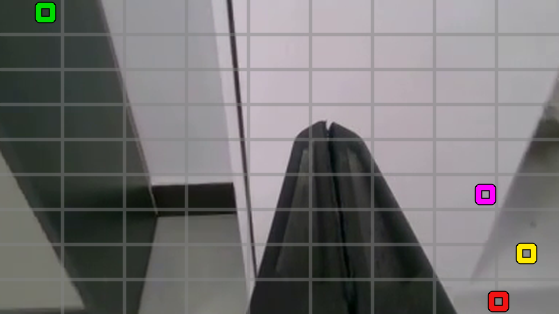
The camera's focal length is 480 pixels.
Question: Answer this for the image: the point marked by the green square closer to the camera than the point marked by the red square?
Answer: yes

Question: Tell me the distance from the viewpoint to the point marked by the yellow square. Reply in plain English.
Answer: 23.5 inches from the camera.

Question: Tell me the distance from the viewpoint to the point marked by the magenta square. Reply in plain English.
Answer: Estimated at 17.7 inches.

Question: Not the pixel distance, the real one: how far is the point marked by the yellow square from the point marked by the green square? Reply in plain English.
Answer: Looks like 24.3 inches.

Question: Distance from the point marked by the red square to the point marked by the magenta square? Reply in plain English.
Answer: About 11.5 inches, straight-line.

